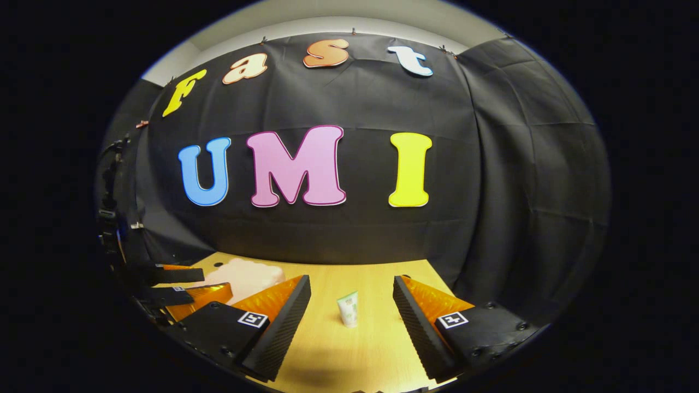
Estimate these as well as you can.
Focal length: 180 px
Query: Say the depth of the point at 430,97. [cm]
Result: ~55.6 centimeters
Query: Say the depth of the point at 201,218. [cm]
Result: ~58.1 centimeters
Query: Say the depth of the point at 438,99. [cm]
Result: ~55.9 centimeters
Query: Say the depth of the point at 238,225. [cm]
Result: ~60.8 centimeters
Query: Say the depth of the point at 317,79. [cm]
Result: ~50.2 centimeters
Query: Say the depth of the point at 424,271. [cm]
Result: ~61.9 centimeters
